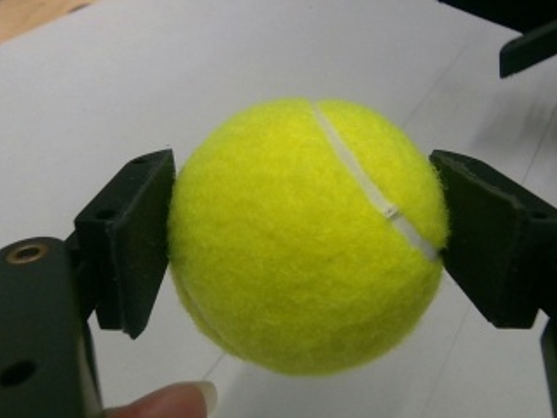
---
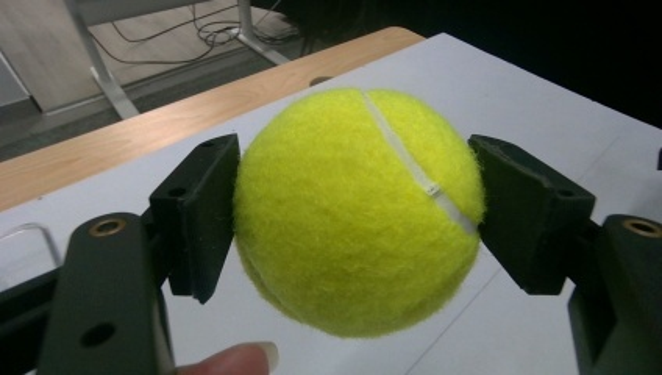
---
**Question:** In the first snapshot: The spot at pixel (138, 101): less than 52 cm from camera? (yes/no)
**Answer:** Yes

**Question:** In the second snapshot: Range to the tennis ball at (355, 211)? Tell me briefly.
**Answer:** 5.8 cm.

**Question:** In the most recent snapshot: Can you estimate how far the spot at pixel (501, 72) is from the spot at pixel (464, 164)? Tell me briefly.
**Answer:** Just about 52.6 cm.

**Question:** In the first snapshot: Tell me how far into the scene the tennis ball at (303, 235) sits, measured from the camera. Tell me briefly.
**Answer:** Around 5.8 cm.

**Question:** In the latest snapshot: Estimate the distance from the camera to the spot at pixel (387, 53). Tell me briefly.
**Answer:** 56.8 cm, roughly.

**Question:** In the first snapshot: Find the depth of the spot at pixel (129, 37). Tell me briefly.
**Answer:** Estimated at 32.4 cm.

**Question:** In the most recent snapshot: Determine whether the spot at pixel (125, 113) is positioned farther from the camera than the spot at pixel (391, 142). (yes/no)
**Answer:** Yes

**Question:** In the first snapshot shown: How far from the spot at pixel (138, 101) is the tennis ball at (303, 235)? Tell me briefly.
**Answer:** Somewhere around 26.0 cm.

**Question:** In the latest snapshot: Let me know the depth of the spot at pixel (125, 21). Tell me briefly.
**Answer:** It's about 211.1 cm away.

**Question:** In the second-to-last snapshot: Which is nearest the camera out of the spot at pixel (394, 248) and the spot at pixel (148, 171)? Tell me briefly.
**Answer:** I'd say the spot at pixel (394, 248).

